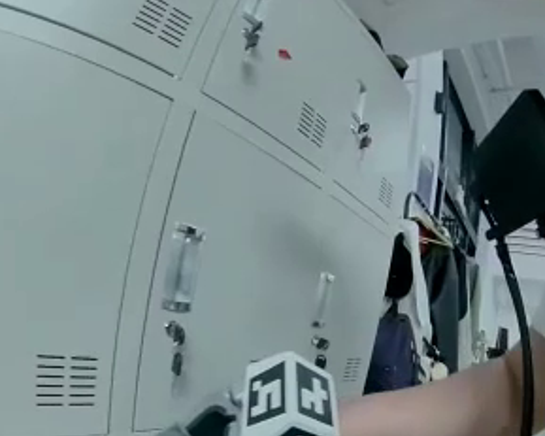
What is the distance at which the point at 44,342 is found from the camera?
23.4cm

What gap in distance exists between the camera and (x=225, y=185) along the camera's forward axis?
40.3cm

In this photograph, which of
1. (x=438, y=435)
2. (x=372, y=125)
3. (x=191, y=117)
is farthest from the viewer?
(x=372, y=125)

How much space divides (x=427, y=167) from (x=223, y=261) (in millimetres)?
2088

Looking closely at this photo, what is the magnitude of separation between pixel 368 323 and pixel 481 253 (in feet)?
18.373

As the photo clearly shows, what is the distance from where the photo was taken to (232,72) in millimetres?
425

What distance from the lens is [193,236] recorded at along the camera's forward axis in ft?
1.194

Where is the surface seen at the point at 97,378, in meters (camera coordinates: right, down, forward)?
(-0.206, 0.167, 0.261)

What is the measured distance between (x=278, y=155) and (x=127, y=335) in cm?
33.8

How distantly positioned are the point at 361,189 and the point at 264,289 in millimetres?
329

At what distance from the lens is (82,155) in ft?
0.944

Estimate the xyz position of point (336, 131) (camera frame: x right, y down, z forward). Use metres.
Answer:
(0.123, -0.174, 0.577)

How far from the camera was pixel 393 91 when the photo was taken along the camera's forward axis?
0.764m

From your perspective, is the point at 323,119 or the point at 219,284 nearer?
the point at 219,284

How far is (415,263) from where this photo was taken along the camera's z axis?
1134mm

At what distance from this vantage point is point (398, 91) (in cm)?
78.8

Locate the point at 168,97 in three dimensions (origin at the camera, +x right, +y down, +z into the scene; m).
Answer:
(-0.126, -0.155, 0.360)

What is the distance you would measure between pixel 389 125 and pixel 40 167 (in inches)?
28.64

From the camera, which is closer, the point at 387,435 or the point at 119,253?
the point at 387,435

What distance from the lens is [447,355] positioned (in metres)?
1.129

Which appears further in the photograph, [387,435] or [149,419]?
[149,419]

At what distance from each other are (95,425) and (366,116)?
756 millimetres

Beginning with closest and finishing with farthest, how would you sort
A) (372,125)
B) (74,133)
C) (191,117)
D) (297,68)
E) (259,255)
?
(74,133), (191,117), (259,255), (297,68), (372,125)
